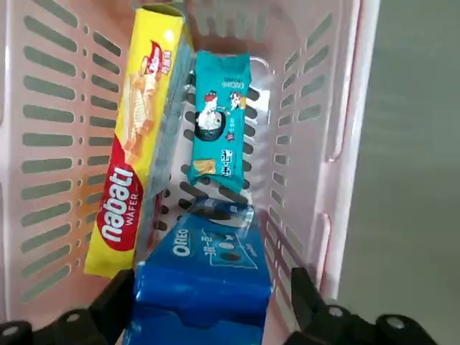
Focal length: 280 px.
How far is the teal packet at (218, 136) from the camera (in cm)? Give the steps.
True span ≈ 11.3 cm
Opposite edges: (216, 180), (224, 58)
Apparent span = sqrt((224 - 216)^2 + (180 - 58)^2) = 122 px
Depth = focal length * true span / apparent span = 280 * 11.3 / 122 = 25.9 cm
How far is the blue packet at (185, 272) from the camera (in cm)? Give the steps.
True span ≈ 6.2 cm
Opposite edges: (136, 272), (268, 272)
Apparent span = 268 - 136 = 132 px
Depth = focal length * true span / apparent span = 280 * 6.2 / 132 = 13.2 cm
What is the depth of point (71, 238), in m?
0.218
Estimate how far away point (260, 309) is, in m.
0.121
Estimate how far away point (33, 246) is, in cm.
17.9
